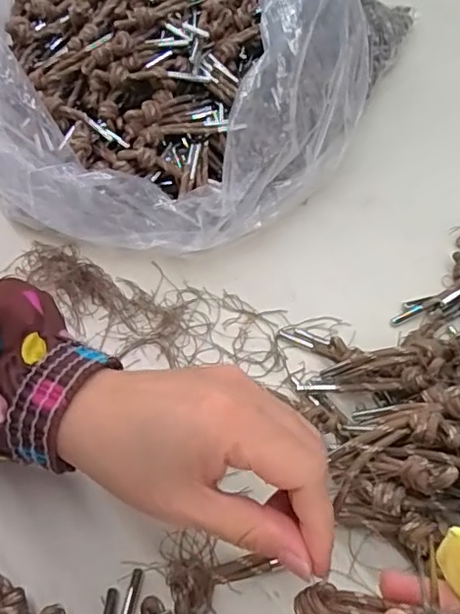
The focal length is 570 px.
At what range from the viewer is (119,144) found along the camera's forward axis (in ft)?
1.43

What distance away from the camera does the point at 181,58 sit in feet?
1.46

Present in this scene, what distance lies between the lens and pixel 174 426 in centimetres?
22.0

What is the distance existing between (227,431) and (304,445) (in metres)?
0.03

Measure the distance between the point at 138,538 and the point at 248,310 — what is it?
0.552ft

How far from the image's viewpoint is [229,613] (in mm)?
283

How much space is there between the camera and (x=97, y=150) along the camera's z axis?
1.424 ft

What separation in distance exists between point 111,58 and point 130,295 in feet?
0.65

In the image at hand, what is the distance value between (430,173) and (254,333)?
0.24 metres

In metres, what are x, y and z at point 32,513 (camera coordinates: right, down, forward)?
(-0.107, 0.109, 0.307)

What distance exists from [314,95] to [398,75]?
20.2cm

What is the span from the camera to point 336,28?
48.8 centimetres

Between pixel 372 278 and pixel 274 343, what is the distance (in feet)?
0.35

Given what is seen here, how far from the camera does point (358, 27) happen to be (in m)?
0.53

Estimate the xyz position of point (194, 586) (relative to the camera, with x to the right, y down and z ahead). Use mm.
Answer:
(-18, 128, 274)

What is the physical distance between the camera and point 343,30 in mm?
491

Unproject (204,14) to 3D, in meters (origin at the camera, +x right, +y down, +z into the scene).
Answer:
(-0.022, -0.248, 0.456)

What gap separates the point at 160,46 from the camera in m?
0.45
